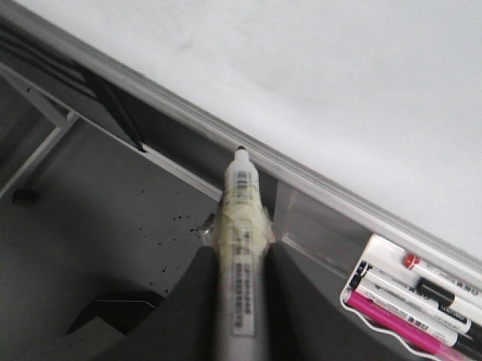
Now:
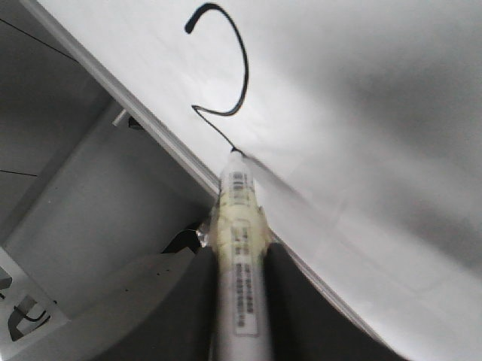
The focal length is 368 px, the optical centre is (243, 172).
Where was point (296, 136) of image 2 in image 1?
[275, 17]
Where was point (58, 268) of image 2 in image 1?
out of view
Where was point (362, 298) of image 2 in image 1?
[323, 156]
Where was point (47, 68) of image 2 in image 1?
out of view
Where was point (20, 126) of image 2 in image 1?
out of view
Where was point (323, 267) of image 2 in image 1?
[291, 147]
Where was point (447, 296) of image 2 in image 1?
[381, 98]
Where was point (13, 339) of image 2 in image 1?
out of view
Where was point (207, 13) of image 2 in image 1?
out of view
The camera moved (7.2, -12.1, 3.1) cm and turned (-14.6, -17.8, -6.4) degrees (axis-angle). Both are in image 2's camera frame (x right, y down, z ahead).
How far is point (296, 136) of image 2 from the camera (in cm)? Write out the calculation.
In image 1: (275, 17)
Lens distortion: small
Corrected for the turn = (275, 17) rotated by (14.6, 17.8, 6.4) degrees = (444, -120)
Disparity in y = -120 − 136 = -256 px
Pixels from centre = -120 − 172 = -292 px
Depth = (focal length × move down − pixels from centre × move ahead) ÷ disparity = (368 × (-12.1) − (-292) × 3.1) ÷ (-256) = (-4452.8 − (-905.2)) ÷ (-256) = -3547.6 ÷ (-256) = 13.9 cm
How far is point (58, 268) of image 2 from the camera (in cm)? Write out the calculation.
In image 1: out of view, so can't triangulate
Estimated depth ≈ 136.5 cm
